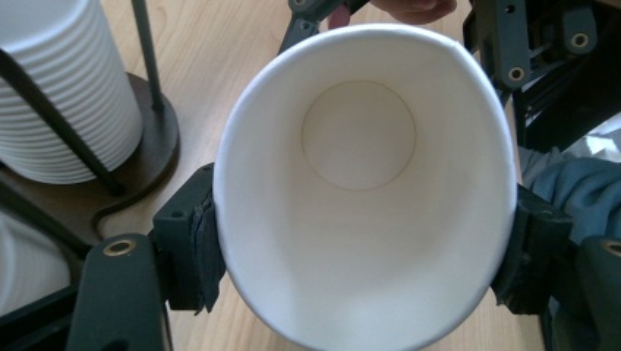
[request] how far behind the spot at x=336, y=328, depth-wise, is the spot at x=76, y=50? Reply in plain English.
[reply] By about 4.4 centimetres.
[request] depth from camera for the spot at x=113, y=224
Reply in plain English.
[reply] Approximately 18.8 centimetres.
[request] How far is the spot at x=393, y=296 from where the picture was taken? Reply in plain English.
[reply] Its depth is about 8.7 centimetres.
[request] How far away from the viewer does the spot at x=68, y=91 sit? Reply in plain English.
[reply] That's 13.3 centimetres.
